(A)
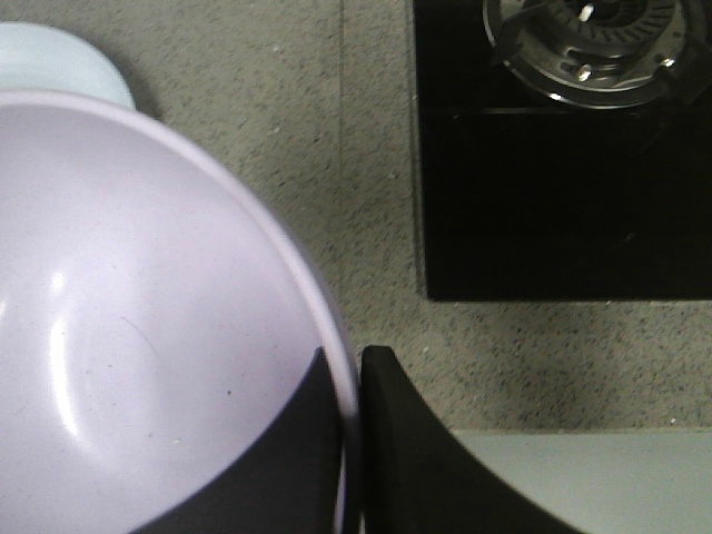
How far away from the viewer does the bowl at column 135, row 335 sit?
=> 15.1 cm
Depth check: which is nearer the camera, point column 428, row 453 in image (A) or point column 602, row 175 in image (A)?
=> point column 428, row 453 in image (A)
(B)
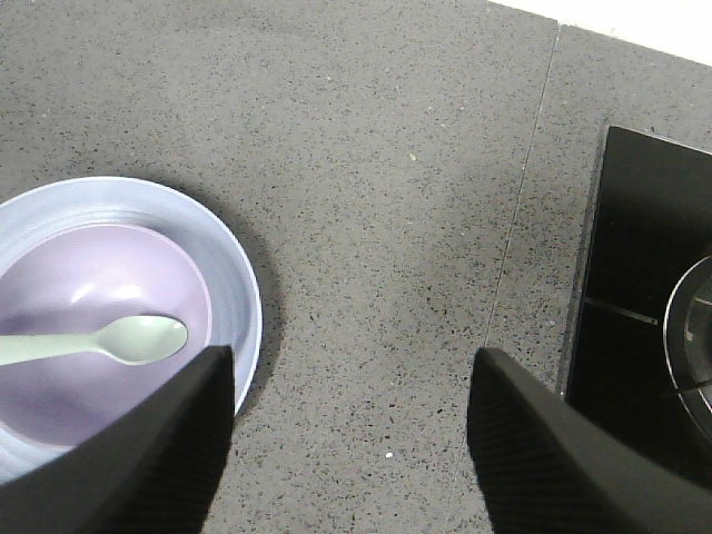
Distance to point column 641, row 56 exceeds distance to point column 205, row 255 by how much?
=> 13.7 cm
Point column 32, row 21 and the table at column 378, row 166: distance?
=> 34.1 cm
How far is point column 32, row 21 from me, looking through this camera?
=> 49.8 cm
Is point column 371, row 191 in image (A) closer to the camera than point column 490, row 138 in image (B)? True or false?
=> true
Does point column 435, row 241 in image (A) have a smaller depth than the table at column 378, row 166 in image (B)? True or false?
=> true
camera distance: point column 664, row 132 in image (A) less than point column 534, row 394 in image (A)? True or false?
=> false
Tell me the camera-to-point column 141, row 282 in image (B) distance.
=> 37.4 cm
